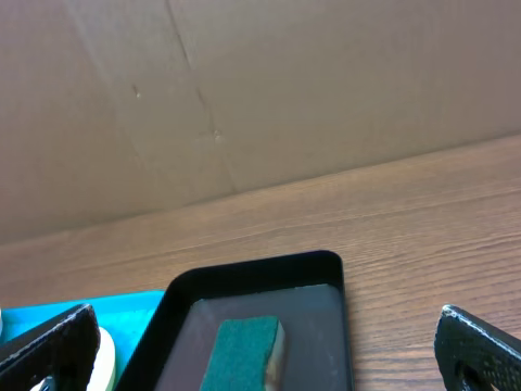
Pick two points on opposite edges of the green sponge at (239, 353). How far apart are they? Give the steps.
Actual span ~ 5.9 cm
Endpoints: (212, 353), (283, 353)
Span in pixels = 283 - 212 = 71 px
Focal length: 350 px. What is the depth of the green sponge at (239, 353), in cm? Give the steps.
Distance from the camera = focal length * actual span / span in pixels = 350 * 5.9 / 71 = 29.1 cm
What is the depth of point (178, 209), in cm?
67.2
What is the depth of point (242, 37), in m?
0.528
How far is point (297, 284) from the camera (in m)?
0.375
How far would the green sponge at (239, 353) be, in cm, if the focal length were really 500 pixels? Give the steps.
Distance from the camera = focal length * actual span / span in pixels = 500 * 5.9 / 71 = 41.5 cm
